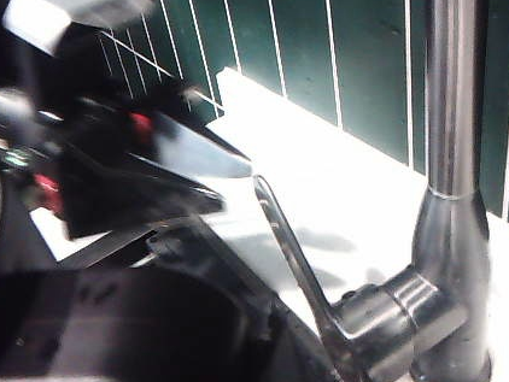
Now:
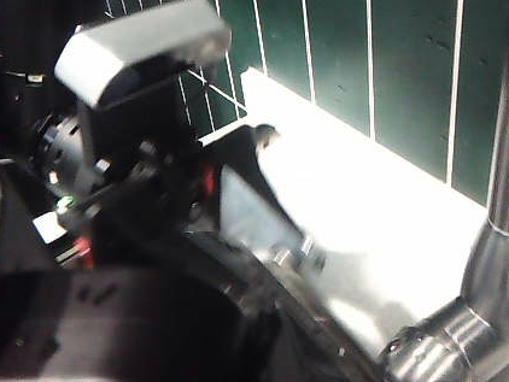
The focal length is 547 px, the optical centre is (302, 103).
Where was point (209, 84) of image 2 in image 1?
[189, 87]
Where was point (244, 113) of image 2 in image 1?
[222, 113]
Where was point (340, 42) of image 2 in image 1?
[304, 34]
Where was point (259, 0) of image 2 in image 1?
out of view
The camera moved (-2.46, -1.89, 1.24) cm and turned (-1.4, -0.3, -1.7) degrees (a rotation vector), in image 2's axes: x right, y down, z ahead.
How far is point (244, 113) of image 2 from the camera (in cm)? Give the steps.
Match in image 1: (222, 113)
Lens distortion: small
Corrected for the turn = (222, 113) rotated by (1.4, 0.3, 1.7) degrees = (225, 97)
Parallax in x = 225 - 244 = -19 px
Pixels from centre = 225 - 302 = -77 px
Depth = (focal length × move right - pixels from centre × move ahead) / parallax = (547 × (-2.46) - (-77) × 1.24) / (-19) = (-1345.62 - (-95.48)) / (-19) = -1250.14 / (-19) = 65.8 cm
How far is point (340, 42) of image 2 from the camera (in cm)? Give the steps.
Match in image 1: (304, 34)
Lens distortion: small
Corrected for the turn = (304, 34) rotated by (1.4, 0.3, 1.7) degrees = (309, 21)
Parallax in x = 309 - 340 = -31 px
Pixels from centre = 309 - 302 = 7 px
Depth = (focal length × move right - pixels from centre × move ahead) / parallax = (547 × (-2.46) - 7 × 1.24) / (-31) = (-1345.62 - 8.68) / (-31) = -1354.3 / (-31) = 43.7 cm
